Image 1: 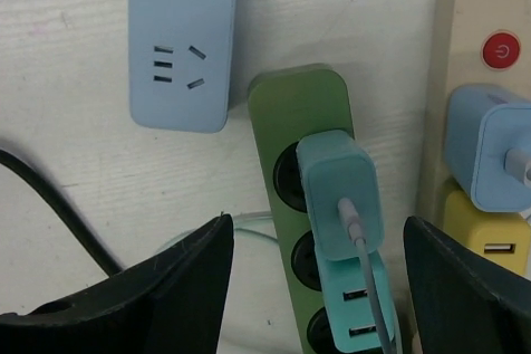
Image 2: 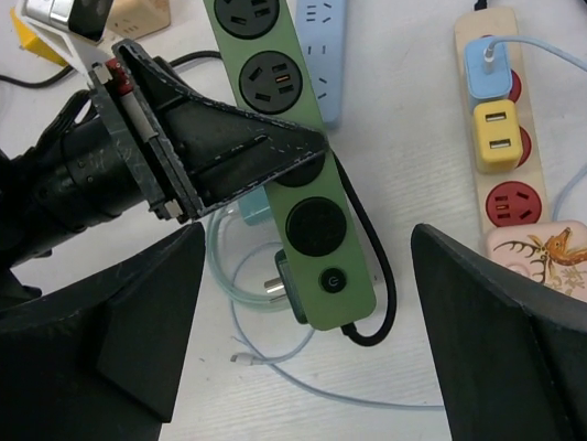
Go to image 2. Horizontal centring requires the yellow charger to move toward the left.
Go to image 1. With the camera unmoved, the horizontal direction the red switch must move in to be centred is left.
